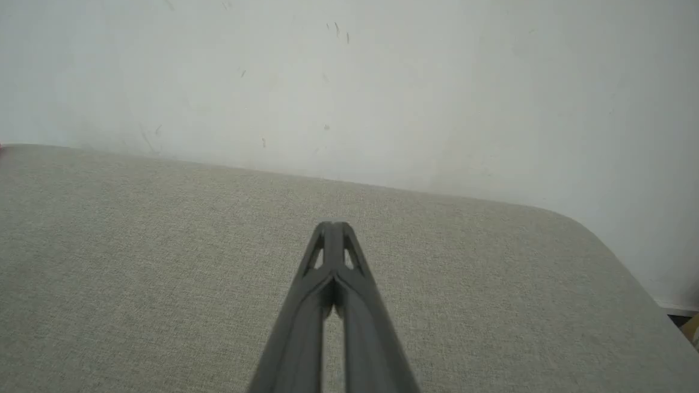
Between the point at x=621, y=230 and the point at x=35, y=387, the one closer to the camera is the point at x=35, y=387.
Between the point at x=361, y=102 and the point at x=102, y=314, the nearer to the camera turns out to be the point at x=102, y=314.
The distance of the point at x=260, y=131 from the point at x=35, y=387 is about 470 mm.
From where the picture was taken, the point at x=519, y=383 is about 233 mm away.
